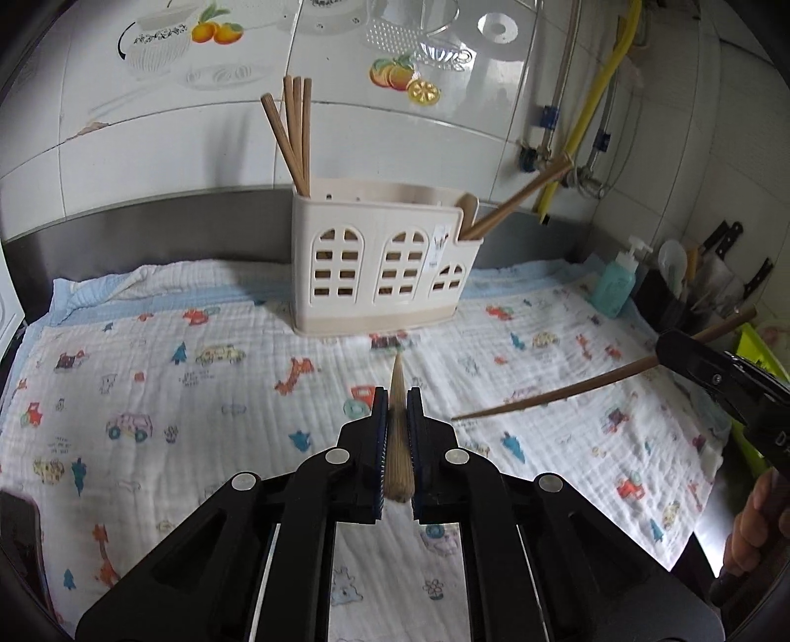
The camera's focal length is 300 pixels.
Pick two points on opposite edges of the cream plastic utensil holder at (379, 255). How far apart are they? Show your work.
Real span ≈ 15.6 cm
Edges: (387, 182), (387, 331)
Span in pixels = 331 − 182 = 149 px
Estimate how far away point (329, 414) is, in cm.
23.3
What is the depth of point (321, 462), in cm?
7.6
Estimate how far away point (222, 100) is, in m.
0.23
